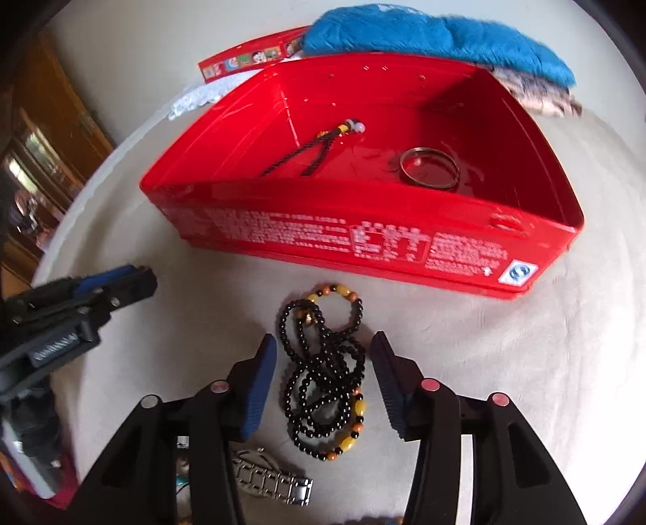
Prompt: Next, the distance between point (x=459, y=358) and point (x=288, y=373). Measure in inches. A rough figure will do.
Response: 3 in

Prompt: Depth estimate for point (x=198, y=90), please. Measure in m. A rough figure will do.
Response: 0.37 m

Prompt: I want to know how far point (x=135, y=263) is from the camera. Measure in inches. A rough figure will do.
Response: 7 in

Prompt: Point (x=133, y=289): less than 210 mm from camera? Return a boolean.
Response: true

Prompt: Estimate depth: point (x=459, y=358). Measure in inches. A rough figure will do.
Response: 4 in

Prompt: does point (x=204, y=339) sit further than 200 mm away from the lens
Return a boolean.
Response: false

